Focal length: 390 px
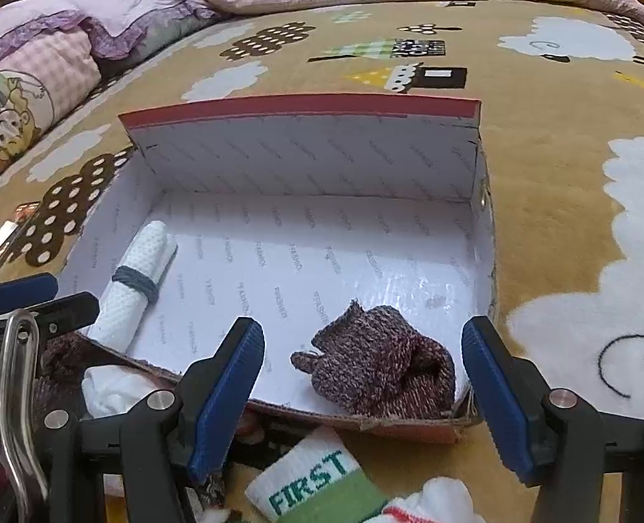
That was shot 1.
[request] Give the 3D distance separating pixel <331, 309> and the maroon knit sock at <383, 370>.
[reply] The Euclidean distance from pixel <331, 309> to the maroon knit sock at <383, 370> measures 7.2 cm.
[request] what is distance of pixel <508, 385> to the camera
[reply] The image puts pixel <508, 385> at a depth of 8.0 cm.
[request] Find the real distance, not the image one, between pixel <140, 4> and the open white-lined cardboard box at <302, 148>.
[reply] The open white-lined cardboard box at <302, 148> lies at a distance from pixel <140, 4> of about 106.5 cm.
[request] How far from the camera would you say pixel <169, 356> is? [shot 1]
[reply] The estimated depth of pixel <169, 356> from the camera is 23.3 cm.
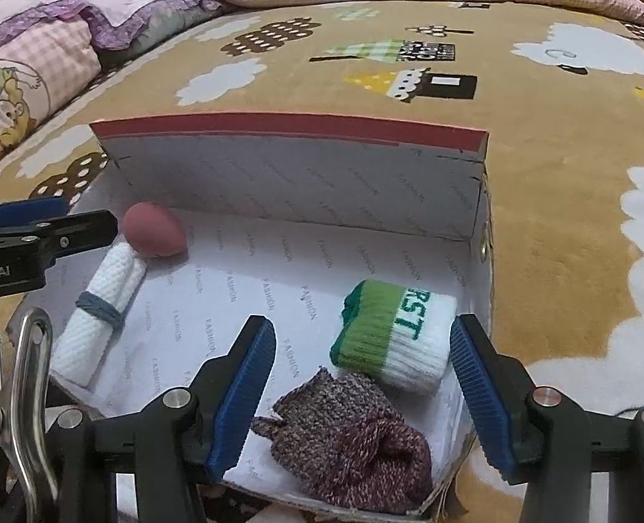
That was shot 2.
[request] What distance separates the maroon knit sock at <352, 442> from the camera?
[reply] The camera is separated from the maroon knit sock at <352, 442> by 13.3 cm.
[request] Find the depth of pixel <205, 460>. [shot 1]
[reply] The camera sees pixel <205, 460> at a depth of 7.3 cm.
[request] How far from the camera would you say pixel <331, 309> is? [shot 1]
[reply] The range from the camera to pixel <331, 309> is 22.7 cm.
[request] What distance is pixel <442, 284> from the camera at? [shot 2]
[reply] Pixel <442, 284> has a depth from the camera of 21.0 cm.
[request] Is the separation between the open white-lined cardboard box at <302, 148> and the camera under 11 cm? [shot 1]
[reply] no
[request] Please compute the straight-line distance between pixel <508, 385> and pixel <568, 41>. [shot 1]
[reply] The segment joining pixel <508, 385> and pixel <568, 41> has a length of 71.9 cm.
